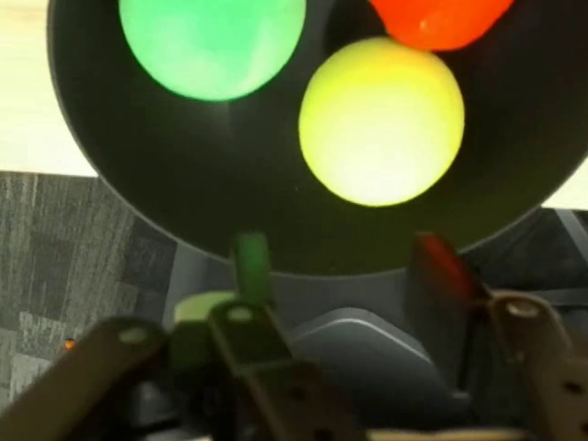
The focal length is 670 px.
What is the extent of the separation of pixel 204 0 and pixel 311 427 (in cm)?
15.4

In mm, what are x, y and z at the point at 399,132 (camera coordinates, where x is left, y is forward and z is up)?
(-34, 230, 29)

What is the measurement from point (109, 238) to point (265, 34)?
4.082 ft

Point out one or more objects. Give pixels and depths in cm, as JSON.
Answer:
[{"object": "yellow ball", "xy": [380, 121], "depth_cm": 23.0}, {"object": "green ball", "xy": [212, 13], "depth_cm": 20.7}]

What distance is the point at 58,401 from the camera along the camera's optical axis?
9.6cm

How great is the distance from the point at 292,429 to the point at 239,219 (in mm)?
185

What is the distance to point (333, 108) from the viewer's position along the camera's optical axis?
23.5 cm

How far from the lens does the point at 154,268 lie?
56.49 inches

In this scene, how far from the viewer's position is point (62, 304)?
5.110 ft

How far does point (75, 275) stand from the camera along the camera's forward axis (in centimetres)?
148.3

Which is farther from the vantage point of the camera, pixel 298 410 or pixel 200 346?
pixel 200 346

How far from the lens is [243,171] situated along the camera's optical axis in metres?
0.282

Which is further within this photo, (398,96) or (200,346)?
(398,96)

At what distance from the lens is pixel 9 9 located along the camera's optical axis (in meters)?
0.269

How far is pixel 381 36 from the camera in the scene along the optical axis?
0.266 metres

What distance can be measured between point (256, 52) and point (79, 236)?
49.96 inches

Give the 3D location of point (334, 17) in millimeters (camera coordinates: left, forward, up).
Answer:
(-15, 263, 76)

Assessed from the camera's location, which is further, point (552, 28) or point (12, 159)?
point (12, 159)
